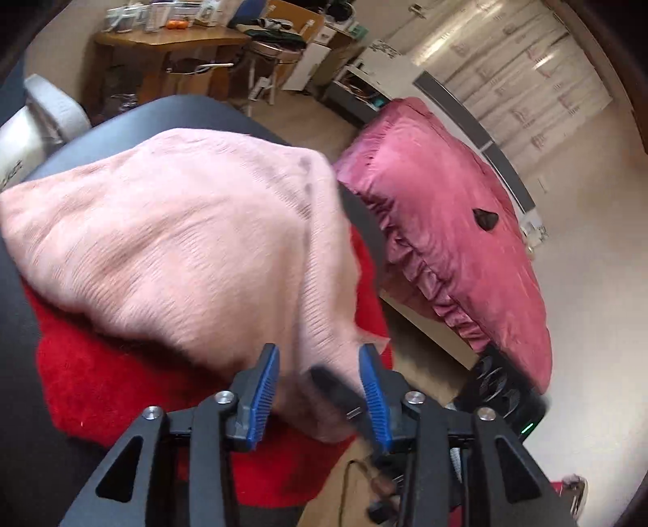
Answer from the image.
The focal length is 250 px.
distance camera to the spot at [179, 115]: 0.36 meters
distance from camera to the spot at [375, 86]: 1.83 meters
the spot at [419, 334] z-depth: 1.22 meters
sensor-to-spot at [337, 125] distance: 1.85 meters
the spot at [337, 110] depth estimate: 2.00 meters
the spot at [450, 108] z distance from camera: 1.77 meters
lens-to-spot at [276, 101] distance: 1.57 meters
